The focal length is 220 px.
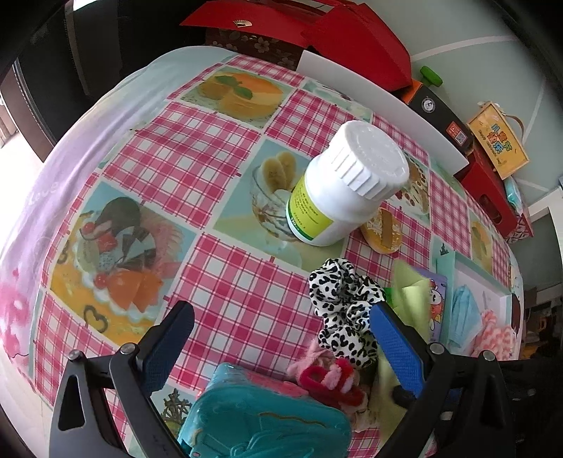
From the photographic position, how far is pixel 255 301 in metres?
0.161

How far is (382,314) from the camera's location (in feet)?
0.305

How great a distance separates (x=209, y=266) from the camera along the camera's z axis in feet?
0.525

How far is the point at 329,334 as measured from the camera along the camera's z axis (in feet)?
0.454

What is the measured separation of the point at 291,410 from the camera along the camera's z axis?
0.073m

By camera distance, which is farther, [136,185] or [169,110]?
[169,110]

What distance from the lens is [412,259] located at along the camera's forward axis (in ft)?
0.703

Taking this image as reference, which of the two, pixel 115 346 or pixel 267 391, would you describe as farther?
pixel 115 346

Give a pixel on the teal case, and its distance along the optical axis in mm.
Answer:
[267,423], 65 mm

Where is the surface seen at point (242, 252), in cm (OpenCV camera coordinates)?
(-3.1, 0.8, 17.0)

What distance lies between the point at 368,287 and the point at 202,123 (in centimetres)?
22.6

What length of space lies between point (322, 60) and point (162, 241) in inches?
15.15

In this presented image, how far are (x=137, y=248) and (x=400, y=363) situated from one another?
7.33 inches

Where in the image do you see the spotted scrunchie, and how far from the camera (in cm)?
[345, 310], 14.8 cm

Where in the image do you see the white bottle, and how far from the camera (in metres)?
(345, 183), 0.112 metres

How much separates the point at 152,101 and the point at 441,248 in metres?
0.418

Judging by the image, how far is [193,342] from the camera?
140 mm

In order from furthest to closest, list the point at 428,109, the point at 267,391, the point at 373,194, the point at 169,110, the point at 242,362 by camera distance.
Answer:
the point at 428,109, the point at 169,110, the point at 242,362, the point at 373,194, the point at 267,391

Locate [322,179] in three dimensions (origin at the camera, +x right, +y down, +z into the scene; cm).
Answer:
(2.5, -3.7, 12.4)

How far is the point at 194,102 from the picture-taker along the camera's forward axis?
0.660 feet
